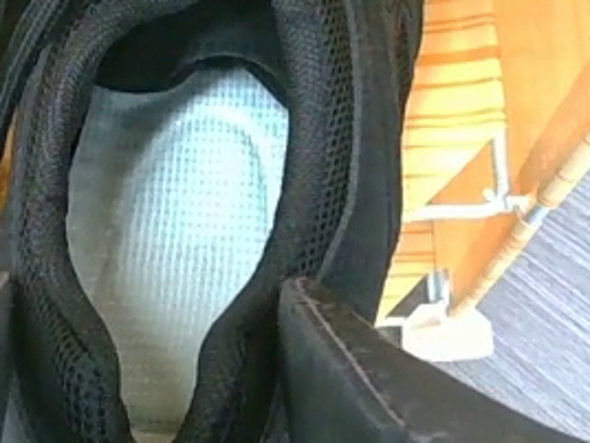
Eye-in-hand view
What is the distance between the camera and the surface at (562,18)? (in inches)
8
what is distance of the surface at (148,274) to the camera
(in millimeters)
183
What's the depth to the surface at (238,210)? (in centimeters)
19
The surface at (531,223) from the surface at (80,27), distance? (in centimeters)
14
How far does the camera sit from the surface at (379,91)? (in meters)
0.17
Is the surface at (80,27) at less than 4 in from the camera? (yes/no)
no
